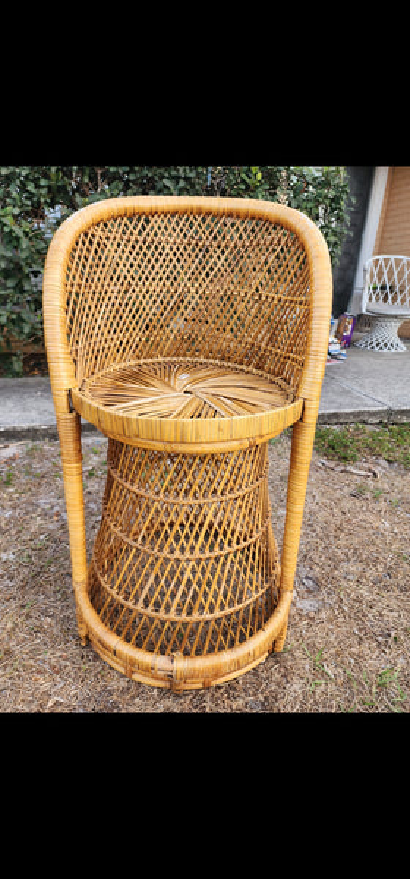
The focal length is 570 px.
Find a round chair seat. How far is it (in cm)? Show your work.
Location: (186, 402)
Endpoints: (72, 399), (300, 405)
Apparent span = √((300 − 72)² + (405 − 399)²) = 228 px
Real span ≈ 43.1 cm
Depth = focal length × real span / apparent span = 570 × 43.1 / 228 = 107.8 cm
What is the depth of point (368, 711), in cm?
108.2
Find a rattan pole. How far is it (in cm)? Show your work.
Location: (73, 503)
Endpoints: (71, 412), (82, 640)
Apparent span = √((82 − 71)² + (640 − 412)²) = 228 px
Real span ≈ 45.0 cm
Depth = focal length × real span / apparent span = 570 × 45.0 / 228 = 112.5 cm
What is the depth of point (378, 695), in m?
1.114
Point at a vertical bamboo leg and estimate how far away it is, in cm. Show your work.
Location: (295, 504)
Endpoints: (277, 651), (306, 413)
Apparent span = √((306 − 277)² + (651 − 413)²) = 240 px
Real span ≈ 47.2 cm
Depth = focal length × real span / apparent span = 570 × 47.2 / 240 = 112.1 cm
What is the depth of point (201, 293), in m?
1.402
